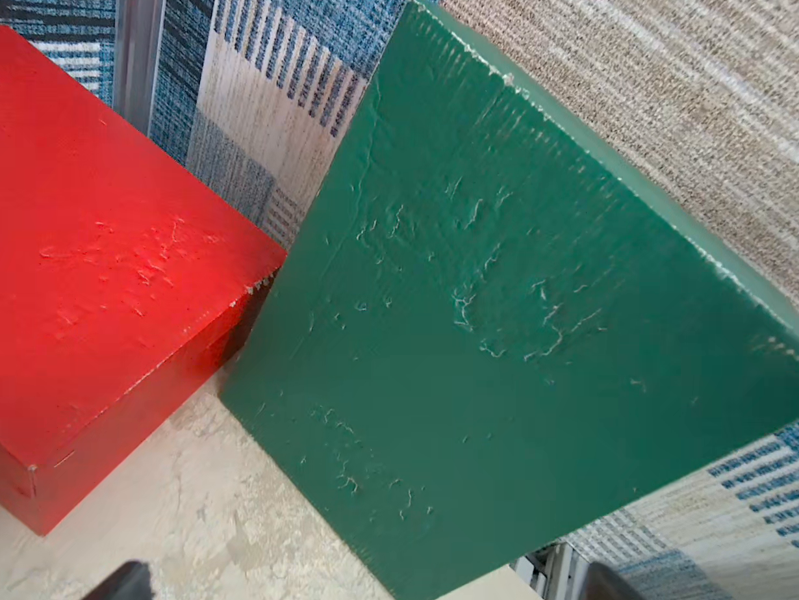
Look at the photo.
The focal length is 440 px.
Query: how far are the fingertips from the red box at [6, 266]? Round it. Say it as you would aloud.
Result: Twenty-nine centimetres.
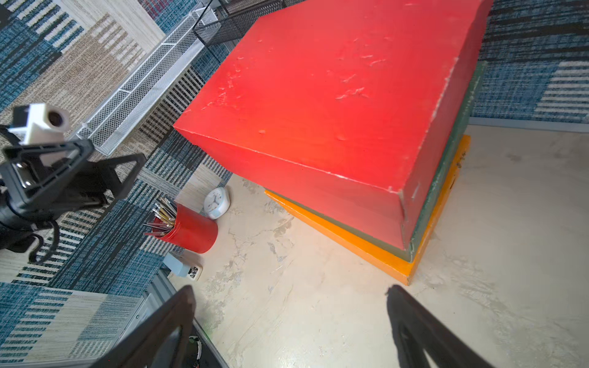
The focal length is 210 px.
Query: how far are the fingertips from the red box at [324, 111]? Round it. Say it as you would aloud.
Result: Fourteen centimetres.
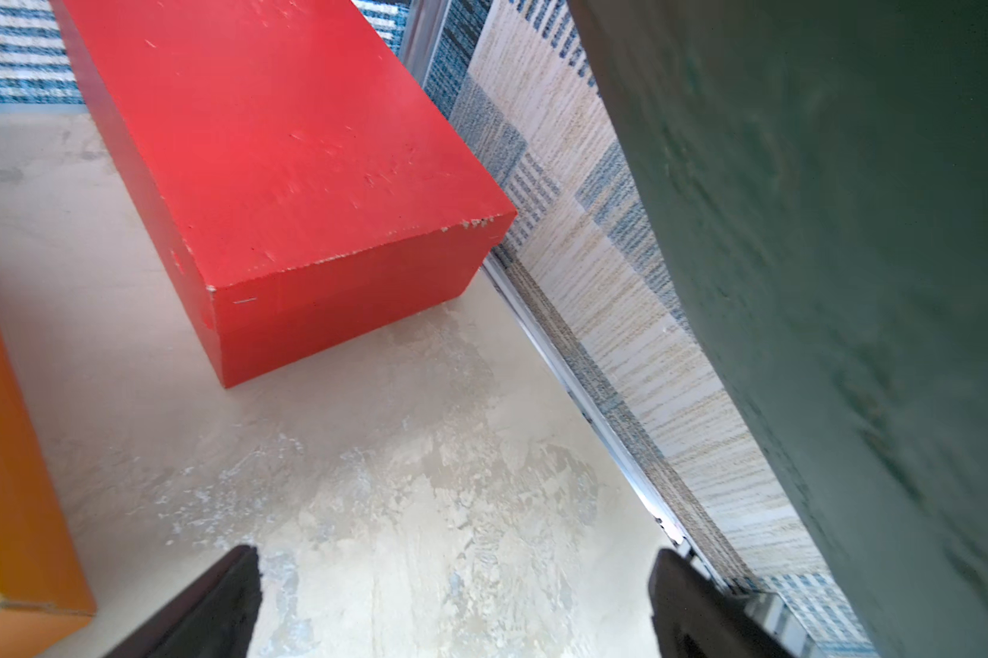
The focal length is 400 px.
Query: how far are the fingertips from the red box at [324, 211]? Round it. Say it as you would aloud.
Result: Twenty-three centimetres.
